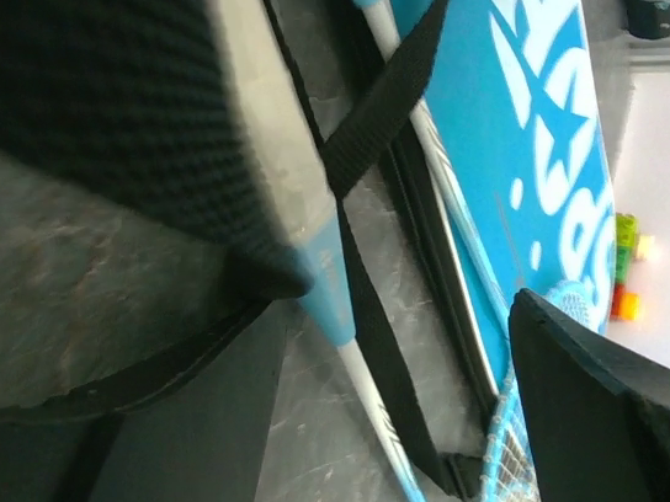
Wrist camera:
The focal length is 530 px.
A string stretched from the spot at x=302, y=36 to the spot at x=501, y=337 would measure 189 millimetres.
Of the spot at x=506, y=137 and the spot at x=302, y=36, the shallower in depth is the spot at x=302, y=36.
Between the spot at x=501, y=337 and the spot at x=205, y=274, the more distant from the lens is the spot at x=501, y=337.
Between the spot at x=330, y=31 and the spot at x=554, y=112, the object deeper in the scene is the spot at x=554, y=112.
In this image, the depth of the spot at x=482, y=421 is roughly 292 millimetres.
